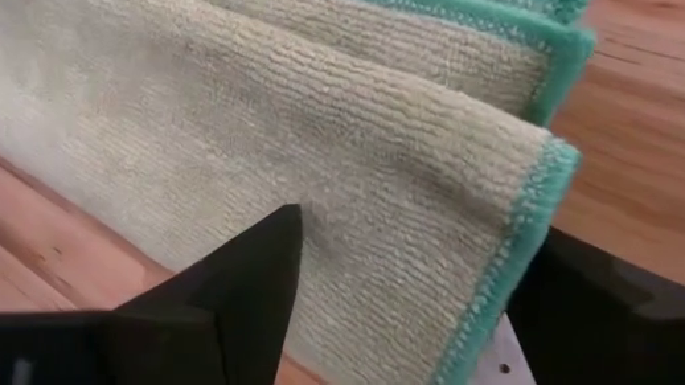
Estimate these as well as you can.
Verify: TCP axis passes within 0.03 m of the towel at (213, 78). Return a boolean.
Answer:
False
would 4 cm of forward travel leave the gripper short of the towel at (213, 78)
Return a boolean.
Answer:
False
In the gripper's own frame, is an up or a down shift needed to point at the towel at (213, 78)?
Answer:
Up
